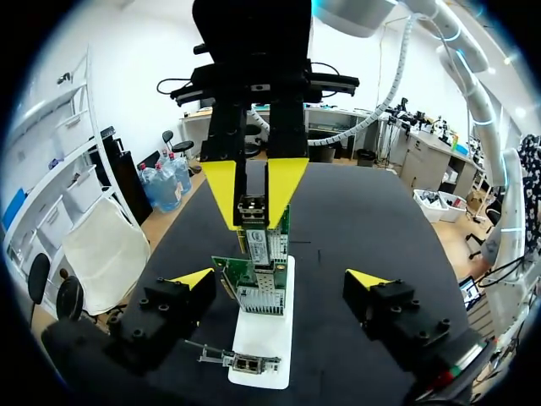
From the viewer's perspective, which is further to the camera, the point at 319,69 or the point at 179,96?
the point at 319,69

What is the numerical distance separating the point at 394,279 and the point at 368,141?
2697 mm

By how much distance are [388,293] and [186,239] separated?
1.253 ft

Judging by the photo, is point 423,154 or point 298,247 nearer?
point 298,247

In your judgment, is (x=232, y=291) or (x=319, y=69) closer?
(x=232, y=291)

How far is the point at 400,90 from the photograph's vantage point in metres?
1.859

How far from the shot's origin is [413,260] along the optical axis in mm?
286

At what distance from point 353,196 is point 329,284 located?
10.98 inches

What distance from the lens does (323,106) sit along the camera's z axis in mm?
2132

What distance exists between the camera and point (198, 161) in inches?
98.41

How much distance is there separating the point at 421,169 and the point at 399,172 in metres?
0.530

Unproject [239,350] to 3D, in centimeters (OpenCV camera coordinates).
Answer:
(-5.4, 19.7, 18.1)

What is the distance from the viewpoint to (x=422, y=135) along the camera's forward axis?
4.550ft

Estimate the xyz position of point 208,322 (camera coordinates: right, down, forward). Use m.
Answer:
(-0.108, 0.177, 0.215)

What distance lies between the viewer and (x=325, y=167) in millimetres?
599

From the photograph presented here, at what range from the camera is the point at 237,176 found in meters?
0.103

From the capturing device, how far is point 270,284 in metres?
0.155

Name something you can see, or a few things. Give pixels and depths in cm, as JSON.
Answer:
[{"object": "boxy silver module", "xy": [251, 208], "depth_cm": 10.0}]
